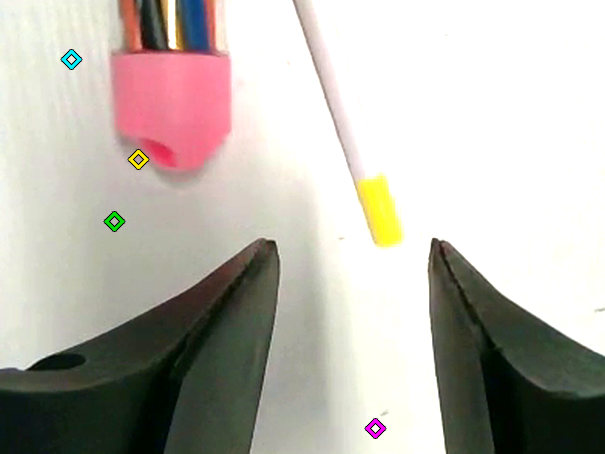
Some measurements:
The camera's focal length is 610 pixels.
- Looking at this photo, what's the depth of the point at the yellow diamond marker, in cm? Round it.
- Approx. 25 centimeters
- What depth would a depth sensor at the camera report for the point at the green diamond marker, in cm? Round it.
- Approx. 26 centimeters
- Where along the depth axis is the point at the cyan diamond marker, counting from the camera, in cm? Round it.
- Approx. 24 centimeters
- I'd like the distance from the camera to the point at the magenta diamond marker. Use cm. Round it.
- Approx. 27 centimeters
